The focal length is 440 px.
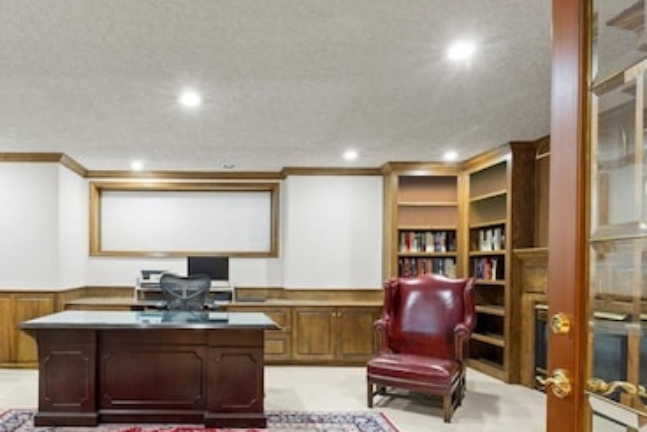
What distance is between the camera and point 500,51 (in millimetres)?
3128

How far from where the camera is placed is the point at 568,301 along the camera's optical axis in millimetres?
1223

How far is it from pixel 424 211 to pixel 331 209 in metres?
1.25

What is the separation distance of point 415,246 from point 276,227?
182 cm

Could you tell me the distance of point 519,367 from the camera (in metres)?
5.02

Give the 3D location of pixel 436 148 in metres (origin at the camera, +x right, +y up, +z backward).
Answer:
(1.15, 0.69, -5.39)

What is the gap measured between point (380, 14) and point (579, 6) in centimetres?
140

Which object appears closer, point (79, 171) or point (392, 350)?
point (392, 350)

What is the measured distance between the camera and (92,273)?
5.53 m

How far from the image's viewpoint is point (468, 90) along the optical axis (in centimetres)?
374

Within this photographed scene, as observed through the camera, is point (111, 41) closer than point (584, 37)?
No

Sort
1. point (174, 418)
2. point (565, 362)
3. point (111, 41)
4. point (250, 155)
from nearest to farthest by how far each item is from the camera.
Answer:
point (565, 362), point (111, 41), point (174, 418), point (250, 155)

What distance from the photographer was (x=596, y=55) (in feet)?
4.25

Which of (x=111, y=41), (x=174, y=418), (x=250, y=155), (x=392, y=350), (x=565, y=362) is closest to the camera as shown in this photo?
(x=565, y=362)

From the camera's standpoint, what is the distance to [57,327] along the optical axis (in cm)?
280

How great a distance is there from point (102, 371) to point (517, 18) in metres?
3.42

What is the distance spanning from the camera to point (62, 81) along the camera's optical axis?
119 inches

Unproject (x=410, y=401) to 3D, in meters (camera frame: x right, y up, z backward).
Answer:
(0.76, -1.73, -4.15)

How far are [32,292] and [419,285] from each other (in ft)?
13.9

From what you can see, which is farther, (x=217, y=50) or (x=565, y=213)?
(x=217, y=50)

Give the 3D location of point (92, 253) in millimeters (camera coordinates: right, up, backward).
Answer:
(-3177, -506, -5540)

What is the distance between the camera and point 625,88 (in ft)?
4.10

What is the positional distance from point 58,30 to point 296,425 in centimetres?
308
